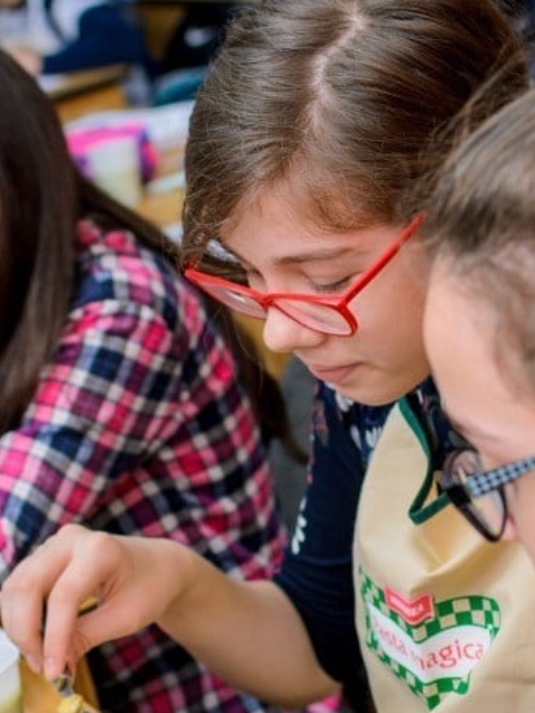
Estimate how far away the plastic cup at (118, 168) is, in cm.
308.4
